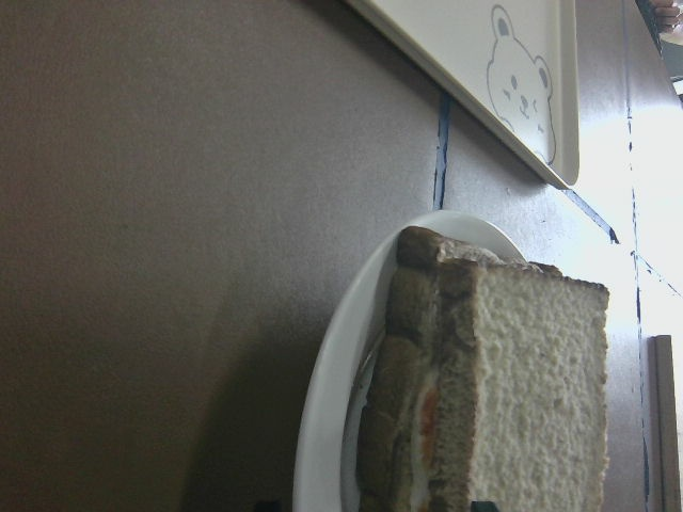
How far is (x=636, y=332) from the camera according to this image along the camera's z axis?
1.689ft

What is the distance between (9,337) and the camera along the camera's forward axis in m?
0.117

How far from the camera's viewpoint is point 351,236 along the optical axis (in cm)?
20.9

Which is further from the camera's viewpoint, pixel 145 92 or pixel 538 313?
pixel 538 313

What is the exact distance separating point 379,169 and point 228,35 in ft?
0.284

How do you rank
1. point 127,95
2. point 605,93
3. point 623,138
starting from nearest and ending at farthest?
point 127,95, point 605,93, point 623,138

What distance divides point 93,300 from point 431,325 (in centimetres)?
9.8

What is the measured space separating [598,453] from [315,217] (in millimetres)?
151

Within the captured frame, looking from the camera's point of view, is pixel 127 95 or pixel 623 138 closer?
pixel 127 95

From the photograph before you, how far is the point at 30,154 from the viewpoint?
4.91 inches

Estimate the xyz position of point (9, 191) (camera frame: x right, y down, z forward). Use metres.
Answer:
(-0.081, -0.016, 0.121)

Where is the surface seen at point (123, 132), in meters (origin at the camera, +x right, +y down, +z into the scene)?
(-0.063, -0.036, 0.143)

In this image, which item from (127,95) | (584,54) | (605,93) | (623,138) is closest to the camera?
(127,95)

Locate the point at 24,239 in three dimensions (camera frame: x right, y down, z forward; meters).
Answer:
(-0.078, -0.005, 0.122)

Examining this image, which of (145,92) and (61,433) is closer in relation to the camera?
(61,433)

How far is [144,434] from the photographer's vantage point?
0.453 feet

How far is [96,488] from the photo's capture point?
12.8 cm

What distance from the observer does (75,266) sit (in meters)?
0.130

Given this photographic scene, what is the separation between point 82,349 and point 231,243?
0.055 metres

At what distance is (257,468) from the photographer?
164 millimetres

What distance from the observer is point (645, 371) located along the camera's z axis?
1.720ft

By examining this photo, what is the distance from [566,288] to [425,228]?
65 millimetres
